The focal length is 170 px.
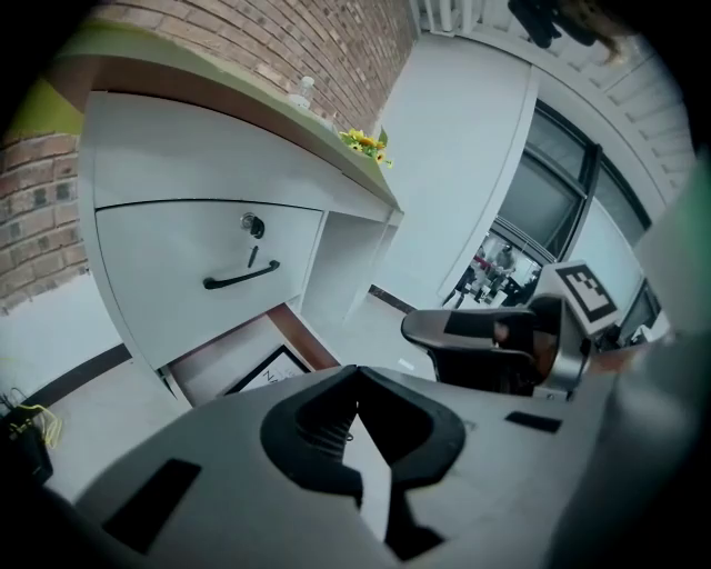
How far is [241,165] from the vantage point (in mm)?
126

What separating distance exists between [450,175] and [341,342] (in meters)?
1.385

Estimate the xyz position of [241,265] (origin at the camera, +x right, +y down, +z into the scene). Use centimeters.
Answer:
(-14.5, -2.6, 19.2)

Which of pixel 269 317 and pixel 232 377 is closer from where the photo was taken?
pixel 232 377

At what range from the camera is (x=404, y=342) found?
1123mm

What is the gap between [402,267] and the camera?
1359 millimetres

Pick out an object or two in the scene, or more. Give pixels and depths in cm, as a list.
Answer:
- round lock (254,228): 16.0 cm
- black handle (234,280): 17.8 cm

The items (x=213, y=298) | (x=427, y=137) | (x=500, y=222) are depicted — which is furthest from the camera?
(x=500, y=222)

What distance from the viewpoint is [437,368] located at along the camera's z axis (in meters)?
0.135

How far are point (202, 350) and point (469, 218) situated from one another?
1558 millimetres

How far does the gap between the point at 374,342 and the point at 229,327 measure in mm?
899

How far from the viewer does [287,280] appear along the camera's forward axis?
0.304 meters

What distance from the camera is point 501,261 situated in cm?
134.7

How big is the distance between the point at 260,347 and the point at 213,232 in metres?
0.317

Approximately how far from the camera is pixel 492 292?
52.07 inches

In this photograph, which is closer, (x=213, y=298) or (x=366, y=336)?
(x=213, y=298)

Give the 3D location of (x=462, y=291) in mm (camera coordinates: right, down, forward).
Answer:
(922, 53, 1296)

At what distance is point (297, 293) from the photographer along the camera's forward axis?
0.361 meters
